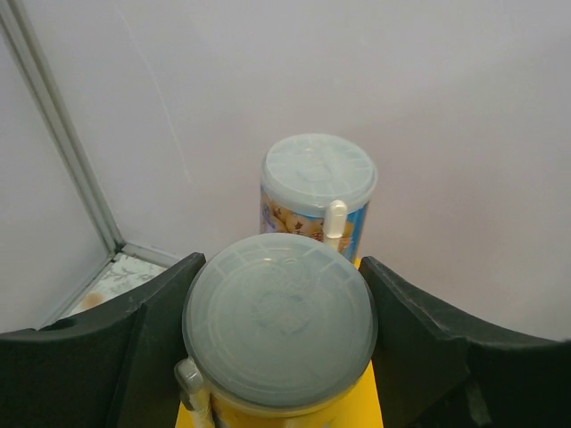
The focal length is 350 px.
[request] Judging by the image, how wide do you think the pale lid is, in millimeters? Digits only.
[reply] 62
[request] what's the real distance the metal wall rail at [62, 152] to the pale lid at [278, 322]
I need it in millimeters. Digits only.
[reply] 656
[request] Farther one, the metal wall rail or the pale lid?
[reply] metal wall rail
